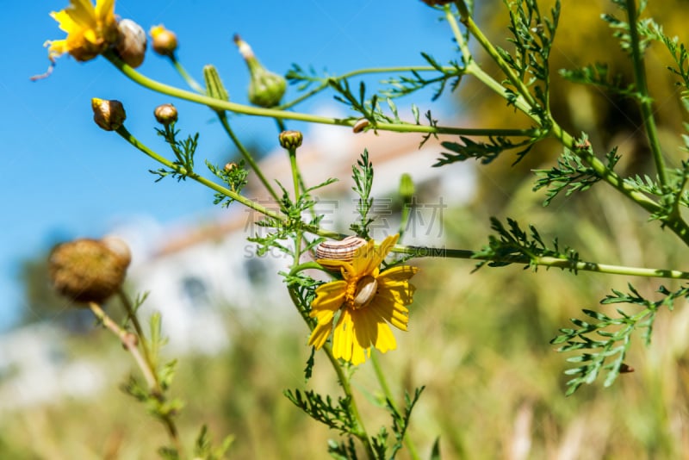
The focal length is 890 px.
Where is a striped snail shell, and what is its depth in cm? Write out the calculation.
Pixel: (340, 249)
Endpoints: (316, 253), (365, 244)
Span in the image = √((365 − 316)² + (253 − 244)²) = 50 px
Actual span ≈ 1.3 cm
Depth = focal length × actual span / span in the image = 890 × 1.3 / 50 = 23.1 cm
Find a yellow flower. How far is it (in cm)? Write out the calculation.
Pixel: (363, 304)
Endpoints: (334, 354), (398, 235)
Span in the image = √((398 − 334)² + (354 − 235)²) = 135 px
Actual span ≈ 3.7 cm
Depth = focal length × actual span / span in the image = 890 × 3.7 / 135 = 24.4 cm
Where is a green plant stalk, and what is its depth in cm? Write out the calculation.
Pixel: (300, 117)
Endpoints: (103, 55), (534, 134)
Span in the image = √((534 − 103)² + (134 − 55)²) = 438 px
Actual span ≈ 10.9 cm
Depth = focal length × actual span / span in the image = 890 × 10.9 / 438 = 22.1 cm
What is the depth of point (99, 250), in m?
0.354
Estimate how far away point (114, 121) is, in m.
0.241
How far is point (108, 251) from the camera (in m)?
0.349
